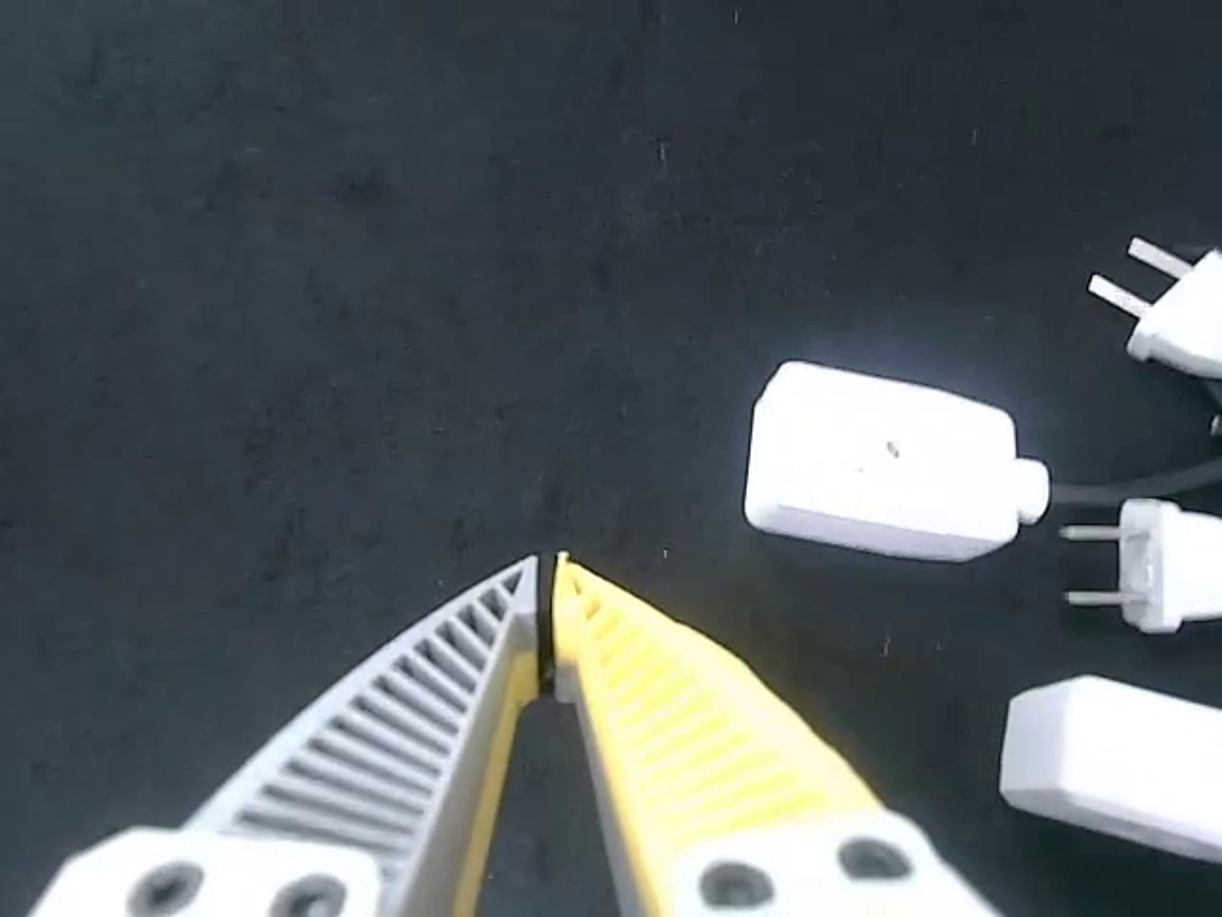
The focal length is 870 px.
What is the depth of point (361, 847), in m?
0.08
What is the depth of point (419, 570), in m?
0.18
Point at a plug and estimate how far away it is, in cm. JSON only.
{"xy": [1169, 587], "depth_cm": 16.0}
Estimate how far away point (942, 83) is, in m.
0.22
